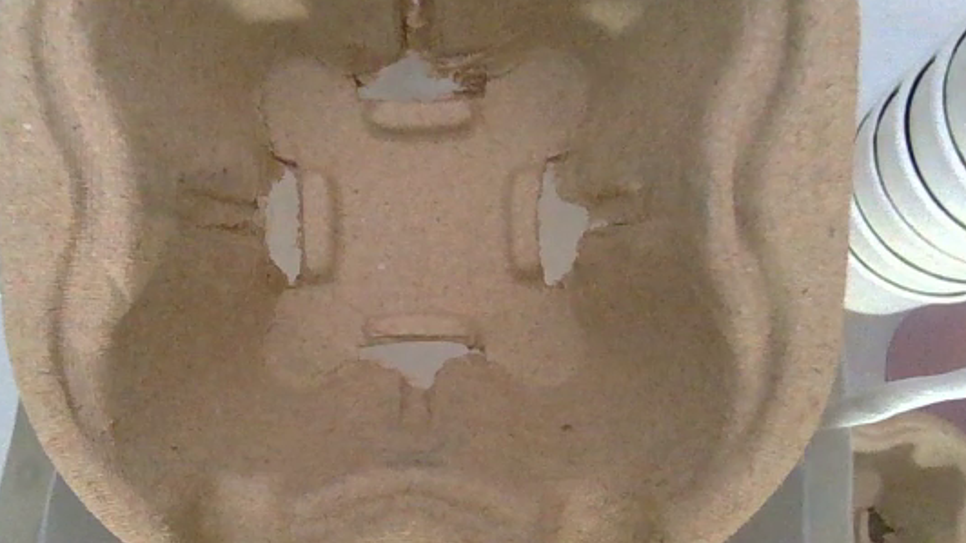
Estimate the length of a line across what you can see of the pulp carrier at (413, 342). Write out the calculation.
Real span ≈ 10.0 cm
Opposite edges: (8, 342), (839, 342)
Span in pixels = 839 − 8 = 831 px
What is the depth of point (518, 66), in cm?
11.3
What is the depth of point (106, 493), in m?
0.091
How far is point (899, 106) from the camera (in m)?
0.246
